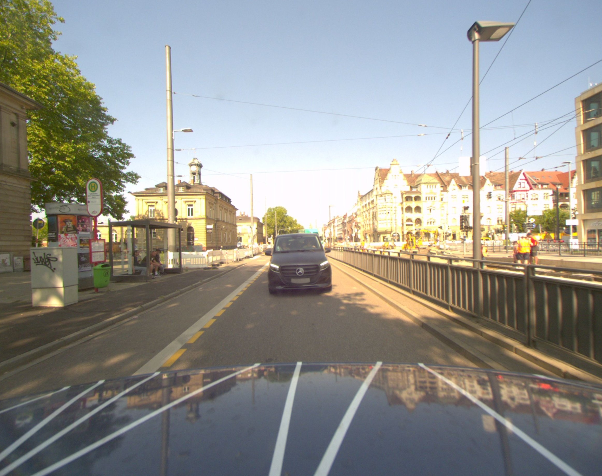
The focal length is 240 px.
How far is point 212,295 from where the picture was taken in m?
7.94

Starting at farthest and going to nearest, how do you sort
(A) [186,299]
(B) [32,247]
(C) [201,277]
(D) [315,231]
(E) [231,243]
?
(E) [231,243] > (D) [315,231] > (B) [32,247] > (C) [201,277] > (A) [186,299]

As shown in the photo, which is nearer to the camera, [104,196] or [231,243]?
[104,196]

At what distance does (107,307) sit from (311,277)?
551 centimetres

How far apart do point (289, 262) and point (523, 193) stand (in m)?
92.0

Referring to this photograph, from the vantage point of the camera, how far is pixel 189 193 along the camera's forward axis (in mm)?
40515

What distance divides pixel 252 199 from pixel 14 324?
37.6m

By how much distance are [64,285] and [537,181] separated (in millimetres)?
104186

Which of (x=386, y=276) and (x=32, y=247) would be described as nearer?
(x=386, y=276)

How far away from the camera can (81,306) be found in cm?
629

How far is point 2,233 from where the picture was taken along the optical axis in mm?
12270

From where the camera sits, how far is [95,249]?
727 centimetres

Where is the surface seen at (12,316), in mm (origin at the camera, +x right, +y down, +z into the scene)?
(-6786, 1840, 5493)

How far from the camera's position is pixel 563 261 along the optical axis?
39.3ft

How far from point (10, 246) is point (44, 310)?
38.7 ft

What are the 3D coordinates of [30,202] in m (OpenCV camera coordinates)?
(-15.61, -2.01, 13.63)

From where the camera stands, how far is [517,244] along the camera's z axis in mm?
12277

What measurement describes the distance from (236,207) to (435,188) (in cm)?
5580

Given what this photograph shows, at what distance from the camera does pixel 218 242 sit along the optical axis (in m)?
46.0

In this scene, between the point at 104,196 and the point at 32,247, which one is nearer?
the point at 32,247

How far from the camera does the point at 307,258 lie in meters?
6.94

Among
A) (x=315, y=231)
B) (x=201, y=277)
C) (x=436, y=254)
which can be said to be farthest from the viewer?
(x=315, y=231)

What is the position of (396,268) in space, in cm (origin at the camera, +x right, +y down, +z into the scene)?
(258, 82, 639)
